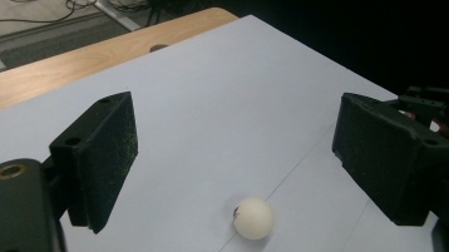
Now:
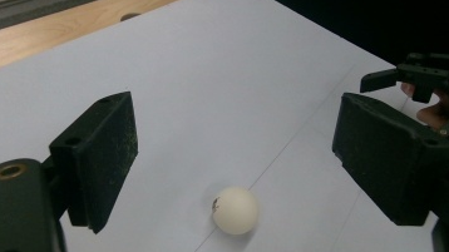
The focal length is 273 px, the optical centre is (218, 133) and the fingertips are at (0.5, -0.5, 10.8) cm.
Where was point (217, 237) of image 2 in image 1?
[237, 242]
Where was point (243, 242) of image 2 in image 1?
[260, 247]
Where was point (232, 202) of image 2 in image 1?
[251, 210]
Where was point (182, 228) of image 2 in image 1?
[206, 233]
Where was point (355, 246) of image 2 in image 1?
out of view
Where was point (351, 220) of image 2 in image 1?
[358, 231]
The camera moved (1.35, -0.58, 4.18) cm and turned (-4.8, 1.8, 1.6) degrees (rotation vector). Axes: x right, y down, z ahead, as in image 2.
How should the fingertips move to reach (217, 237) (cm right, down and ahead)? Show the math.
Match in image 1: (237, 242)
Lens distortion: small
Corrected for the turn = (237, 242) rotated by (4.8, -1.8, -1.6) degrees = (231, 216)
Shift in y = 216 - 237 = -21 px
Pixels from centre = 216 - 133 = 83 px
Depth = (focal length * move down - pixels from centre * move ahead) / shift = (273 * (-0.58) - 83 * 4.18) / (-21) = (-158.34 - 346.94) / (-21) = -505.28 / (-21) = 24.1 cm
Right of the camera = (x - centre x) * depth / focal length = (217 - 218) * 24.1 / 273 = -0.1 cm
Down from the camera = (y - centre y) * depth / focal length = (237 - 133) * 24.1 / 273 = 9.2 cm
From the fingertips = (right, down, depth) - fingertips = (-0.1, 9.2, 24.1) - (0.5, -0.5, 10.8) = (-0.6, 9.7, 13.3) cm
Between the fingers? no
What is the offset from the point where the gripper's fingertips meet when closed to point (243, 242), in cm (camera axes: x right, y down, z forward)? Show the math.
Match in image 1: (260, 247)
Lens distortion: small
Corrected for the turn = (260, 247) rotated by (4.8, -1.8, -1.6) degrees = (253, 220)
Shift in y = 220 - 242 = -22 px
Pixels from centre = 220 - 133 = 87 px
Depth = (focal length * move down - pixels from centre * move ahead) / shift = (273 * (-0.58) - 87 * 4.18) / (-22) = (-158.34 - 363.66) / (-22) = -522 / (-22) = 23.7 cm
Right of the camera = (x - centre x) * depth / focal length = (243 - 218) * 23.7 / 273 = 2.2 cm
Down from the camera = (y - centre y) * depth / focal length = (242 - 133) * 23.7 / 273 = 9.5 cm
From the fingertips = (right, down, depth) - fingertips = (2.2, 9.5, 23.7) - (0.5, -0.5, 10.8) = (1.7, 10.0, 12.9) cm
Between the fingers? no
